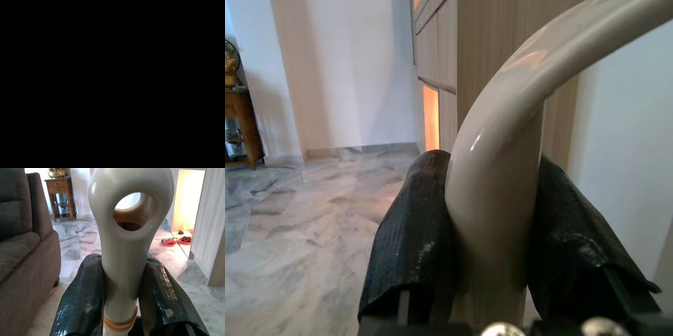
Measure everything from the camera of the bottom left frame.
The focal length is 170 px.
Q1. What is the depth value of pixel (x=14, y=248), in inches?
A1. I'd estimate 31 in.

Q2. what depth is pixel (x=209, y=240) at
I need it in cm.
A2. 120 cm or so.

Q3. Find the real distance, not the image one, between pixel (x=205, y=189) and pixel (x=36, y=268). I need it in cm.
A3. I'd say 128 cm.

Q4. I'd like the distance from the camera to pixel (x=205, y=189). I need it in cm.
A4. Roughly 124 cm.

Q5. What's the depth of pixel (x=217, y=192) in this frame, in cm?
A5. Maybe 109 cm.

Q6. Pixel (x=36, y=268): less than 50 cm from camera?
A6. No.

